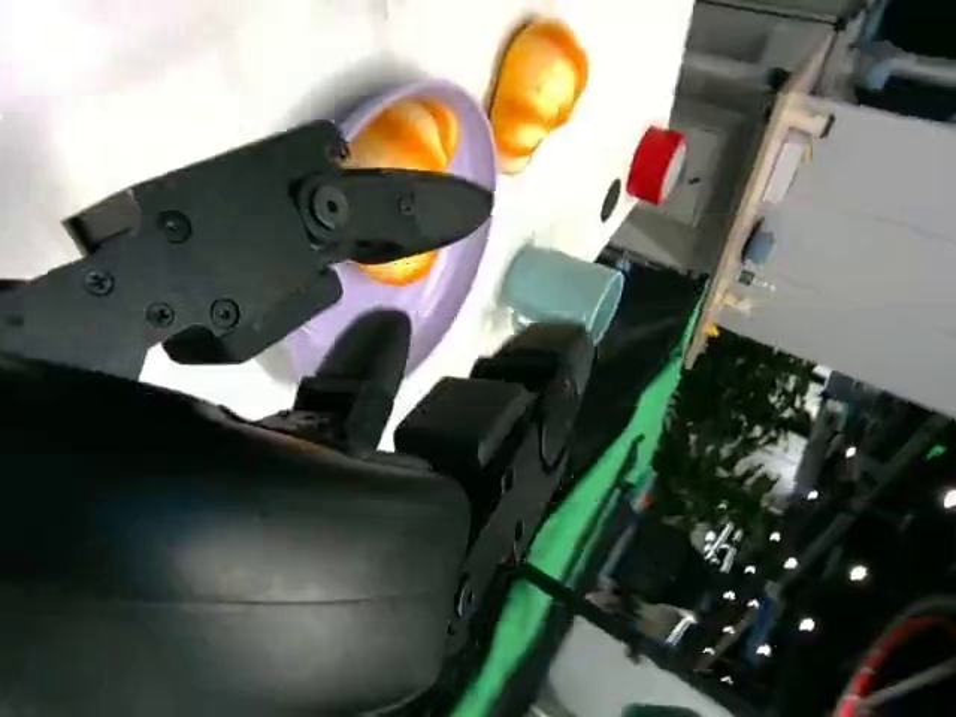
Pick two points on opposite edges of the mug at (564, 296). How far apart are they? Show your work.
Physical span: about 11.6 cm
Opposite edges: (505, 277), (614, 313)
Span in the image = sqrt((614 - 505)^2 + (313 - 277)^2) = 115 px
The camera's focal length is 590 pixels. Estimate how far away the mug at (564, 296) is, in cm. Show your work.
Depth = focal length * physical span / span in the image = 590 * 11.6 / 115 = 59.5 cm
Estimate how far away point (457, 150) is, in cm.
37.7
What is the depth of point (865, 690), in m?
4.878
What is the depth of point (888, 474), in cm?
481.1
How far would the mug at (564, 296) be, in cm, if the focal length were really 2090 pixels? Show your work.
Depth = focal length * physical span / span in the image = 2090 * 11.6 / 115 = 210.8 cm
